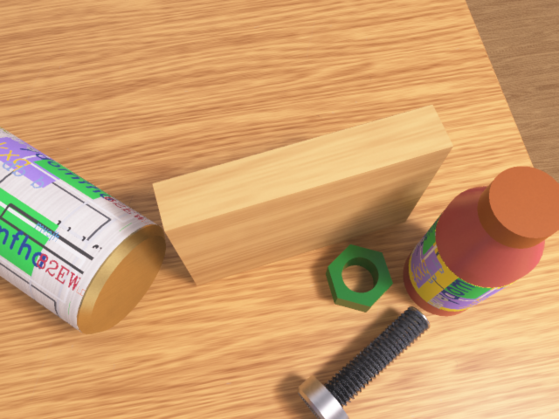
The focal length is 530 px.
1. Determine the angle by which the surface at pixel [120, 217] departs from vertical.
46 deg.
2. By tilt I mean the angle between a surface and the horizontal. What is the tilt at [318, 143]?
0 deg.
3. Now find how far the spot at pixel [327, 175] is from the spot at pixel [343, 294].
3 inches.
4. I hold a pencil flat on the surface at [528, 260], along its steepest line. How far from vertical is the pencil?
22 deg.
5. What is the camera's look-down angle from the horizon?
68 deg.
